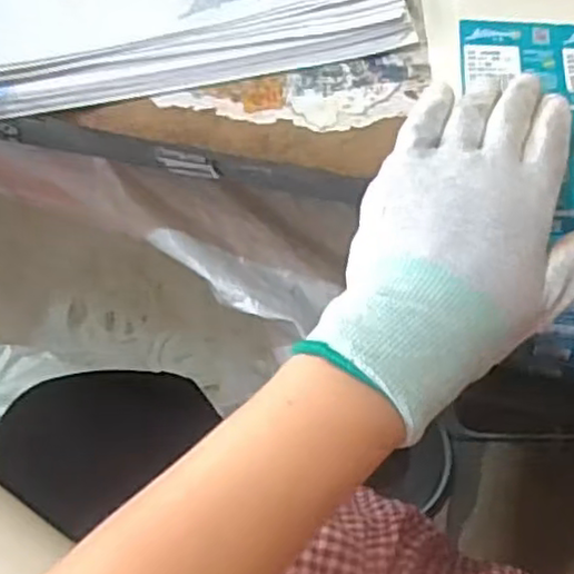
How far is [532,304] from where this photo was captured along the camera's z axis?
311 mm

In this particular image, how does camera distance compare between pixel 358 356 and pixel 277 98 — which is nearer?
pixel 358 356

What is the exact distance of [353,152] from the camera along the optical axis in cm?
39.7

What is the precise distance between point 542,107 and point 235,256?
24.7 cm

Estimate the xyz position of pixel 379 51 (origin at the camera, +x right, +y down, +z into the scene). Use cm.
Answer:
(5.1, -12.7, 40.8)

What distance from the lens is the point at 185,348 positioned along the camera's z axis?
2.544ft

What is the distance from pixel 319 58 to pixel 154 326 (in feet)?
1.44

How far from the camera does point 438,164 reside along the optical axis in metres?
0.32

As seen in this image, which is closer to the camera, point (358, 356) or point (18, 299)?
point (358, 356)

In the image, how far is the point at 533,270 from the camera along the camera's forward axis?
0.31 meters

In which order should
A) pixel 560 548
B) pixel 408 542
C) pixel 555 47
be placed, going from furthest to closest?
pixel 560 548 > pixel 408 542 > pixel 555 47

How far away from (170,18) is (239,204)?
0.16m

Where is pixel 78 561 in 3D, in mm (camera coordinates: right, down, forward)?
(-67, 90, 256)

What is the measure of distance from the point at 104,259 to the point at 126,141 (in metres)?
0.35

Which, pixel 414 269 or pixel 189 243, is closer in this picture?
pixel 414 269

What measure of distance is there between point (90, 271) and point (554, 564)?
60.4cm

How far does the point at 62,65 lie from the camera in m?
0.41

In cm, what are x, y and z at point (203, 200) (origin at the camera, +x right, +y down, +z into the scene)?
(-5.7, -6.0, 54.1)

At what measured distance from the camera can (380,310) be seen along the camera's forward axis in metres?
0.28

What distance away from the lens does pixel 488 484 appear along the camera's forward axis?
2.893ft

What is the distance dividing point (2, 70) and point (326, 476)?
0.27 m

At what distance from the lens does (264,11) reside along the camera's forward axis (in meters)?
0.41

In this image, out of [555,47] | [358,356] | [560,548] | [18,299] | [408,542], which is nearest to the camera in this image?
[358,356]
